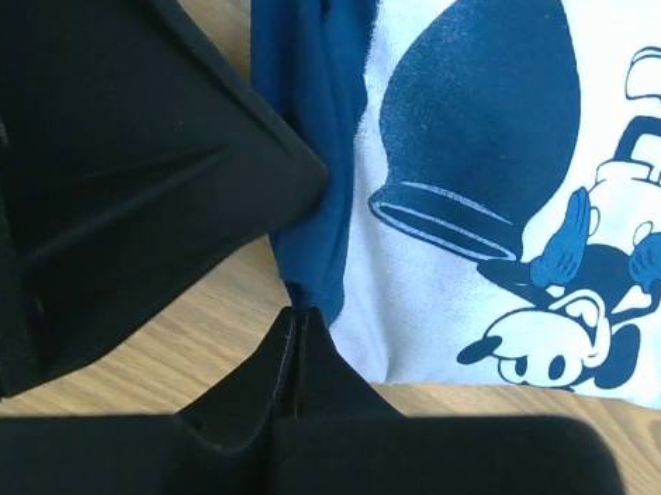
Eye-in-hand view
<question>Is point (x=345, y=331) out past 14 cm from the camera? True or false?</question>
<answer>true</answer>
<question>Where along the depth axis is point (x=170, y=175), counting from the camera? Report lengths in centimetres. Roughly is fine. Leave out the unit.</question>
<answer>9</answer>
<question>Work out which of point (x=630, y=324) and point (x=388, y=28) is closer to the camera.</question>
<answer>point (x=388, y=28)</answer>
